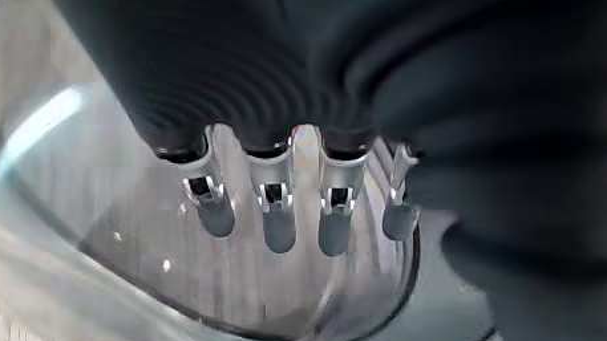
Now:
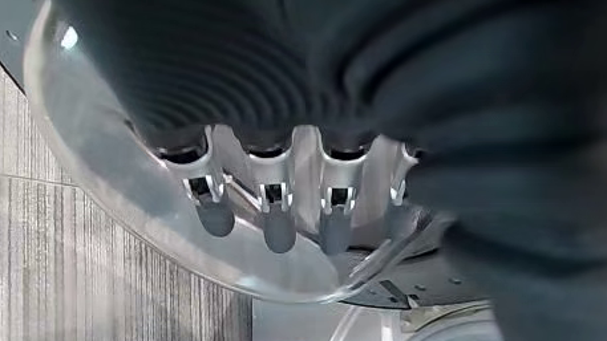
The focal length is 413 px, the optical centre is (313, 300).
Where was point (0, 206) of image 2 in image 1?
out of view
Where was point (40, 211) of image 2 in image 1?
out of view
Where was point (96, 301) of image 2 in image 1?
out of view
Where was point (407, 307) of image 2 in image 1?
out of view
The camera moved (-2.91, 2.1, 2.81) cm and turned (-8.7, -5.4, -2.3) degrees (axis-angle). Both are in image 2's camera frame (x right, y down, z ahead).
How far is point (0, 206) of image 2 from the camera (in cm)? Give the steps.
In image 1: out of view, so can't triangulate
Estimated depth ~ 49.3 cm
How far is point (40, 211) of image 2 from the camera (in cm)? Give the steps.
In image 1: out of view, so can't triangulate
Estimated depth ~ 51.4 cm
